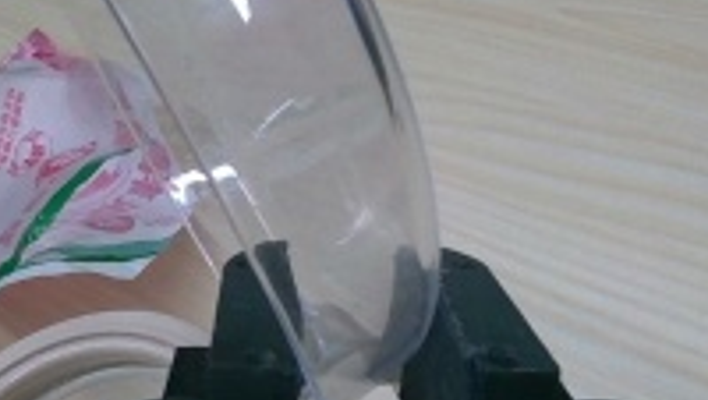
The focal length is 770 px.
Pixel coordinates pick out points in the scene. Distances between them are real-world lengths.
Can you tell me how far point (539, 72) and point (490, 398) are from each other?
0.256m

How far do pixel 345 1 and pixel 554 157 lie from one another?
219 mm

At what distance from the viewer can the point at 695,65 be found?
0.982 feet

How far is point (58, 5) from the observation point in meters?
0.455

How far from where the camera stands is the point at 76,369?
0.148 m

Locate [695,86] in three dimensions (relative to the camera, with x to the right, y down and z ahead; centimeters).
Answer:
(12.2, -4.0, 29.2)

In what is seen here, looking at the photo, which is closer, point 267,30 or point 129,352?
point 267,30

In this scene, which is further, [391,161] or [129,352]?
[129,352]

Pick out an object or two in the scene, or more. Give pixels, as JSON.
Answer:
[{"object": "clear lid", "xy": [249, 83]}]

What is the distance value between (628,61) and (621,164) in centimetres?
5.5

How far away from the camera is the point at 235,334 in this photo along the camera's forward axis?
0.080 meters

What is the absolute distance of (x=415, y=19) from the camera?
359mm

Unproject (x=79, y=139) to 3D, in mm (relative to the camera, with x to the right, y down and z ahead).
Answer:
(-95, -21, 262)

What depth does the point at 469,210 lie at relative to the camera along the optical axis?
0.274 m

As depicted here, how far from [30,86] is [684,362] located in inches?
9.22

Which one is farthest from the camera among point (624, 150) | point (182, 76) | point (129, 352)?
point (624, 150)

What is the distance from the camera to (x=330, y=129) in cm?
7.6

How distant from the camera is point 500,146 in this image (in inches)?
11.50
